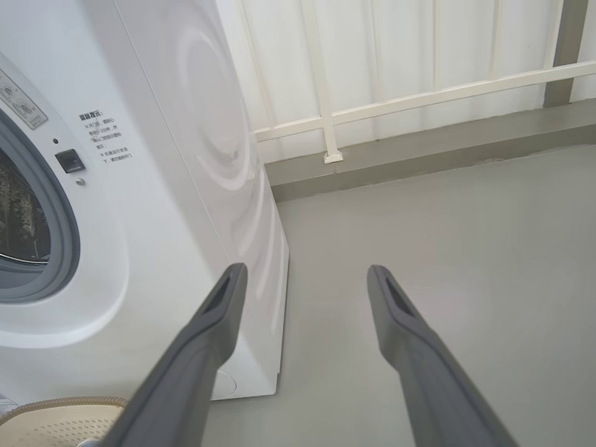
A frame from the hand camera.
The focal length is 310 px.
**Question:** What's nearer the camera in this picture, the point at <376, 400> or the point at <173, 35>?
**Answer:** point at <173, 35>

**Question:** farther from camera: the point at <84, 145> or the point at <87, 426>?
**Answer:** point at <87, 426>

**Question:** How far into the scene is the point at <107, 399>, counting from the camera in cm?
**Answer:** 42.5

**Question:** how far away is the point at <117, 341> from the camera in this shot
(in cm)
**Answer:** 41.1

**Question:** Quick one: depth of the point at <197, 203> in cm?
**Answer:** 33.2

